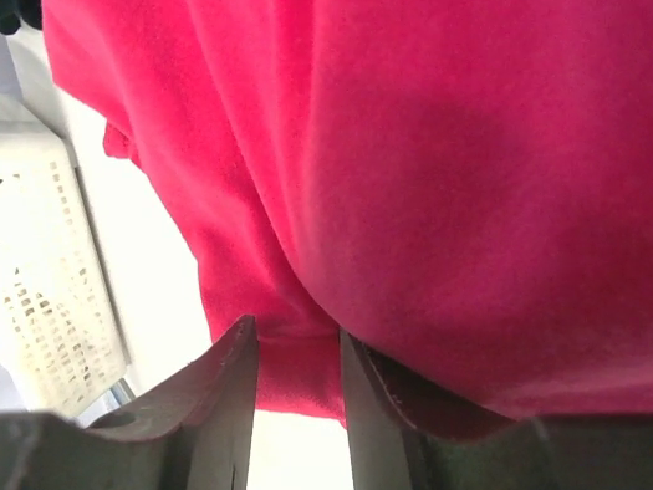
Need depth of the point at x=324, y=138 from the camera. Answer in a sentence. The depth is 95 millimetres.
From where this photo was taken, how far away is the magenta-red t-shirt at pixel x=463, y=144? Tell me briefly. 85 millimetres or so.
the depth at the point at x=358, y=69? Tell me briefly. Roughly 87 millimetres.
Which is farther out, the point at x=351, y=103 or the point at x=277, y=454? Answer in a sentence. The point at x=277, y=454 is farther.
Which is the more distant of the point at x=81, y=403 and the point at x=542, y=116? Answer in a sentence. It would be the point at x=81, y=403.
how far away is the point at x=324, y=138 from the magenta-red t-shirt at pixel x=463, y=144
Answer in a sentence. The distance is about 26 millimetres.
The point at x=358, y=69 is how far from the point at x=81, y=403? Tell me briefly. About 511 millimetres.
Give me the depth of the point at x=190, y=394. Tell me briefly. Roughly 82 millimetres from the viewpoint.
